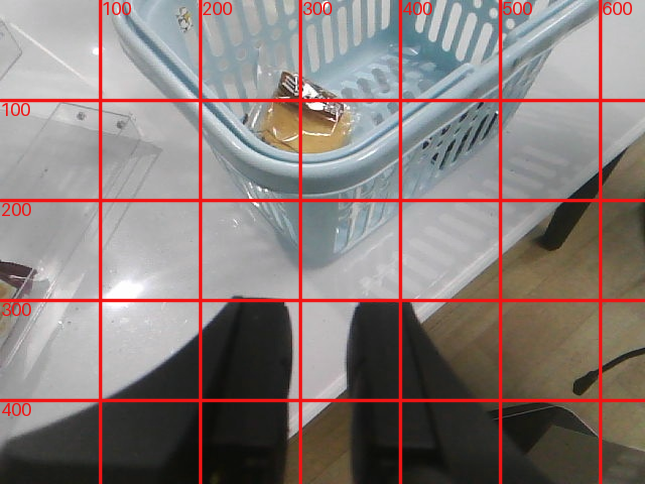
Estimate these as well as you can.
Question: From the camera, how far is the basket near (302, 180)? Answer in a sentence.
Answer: I'd estimate 0.25 m.

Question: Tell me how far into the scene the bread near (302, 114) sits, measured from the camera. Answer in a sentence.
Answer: The depth is 0.43 m.

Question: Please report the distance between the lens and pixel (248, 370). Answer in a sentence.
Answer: Pixel (248, 370) sits about 0.09 m away.

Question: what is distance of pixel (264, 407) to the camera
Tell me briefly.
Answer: 0.08 m, roughly.

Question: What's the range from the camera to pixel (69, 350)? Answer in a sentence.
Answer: The camera is 0.40 m from pixel (69, 350).

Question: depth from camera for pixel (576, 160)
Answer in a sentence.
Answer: Its depth is about 0.48 m.

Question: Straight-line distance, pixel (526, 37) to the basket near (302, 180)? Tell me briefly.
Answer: Approximately 0.16 m.

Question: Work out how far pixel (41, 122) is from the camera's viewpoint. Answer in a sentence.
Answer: I'd estimate 0.53 m.

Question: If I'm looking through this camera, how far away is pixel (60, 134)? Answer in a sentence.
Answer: I'd estimate 0.52 m.

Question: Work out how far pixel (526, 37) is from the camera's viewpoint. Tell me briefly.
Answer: Maybe 0.30 m.

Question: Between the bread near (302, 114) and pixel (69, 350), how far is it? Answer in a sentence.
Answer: My estimate is 0.27 m.

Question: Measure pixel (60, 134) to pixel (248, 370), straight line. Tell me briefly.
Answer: 0.51 m or so.

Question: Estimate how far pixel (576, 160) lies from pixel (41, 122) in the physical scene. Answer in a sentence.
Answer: It's about 0.54 m.

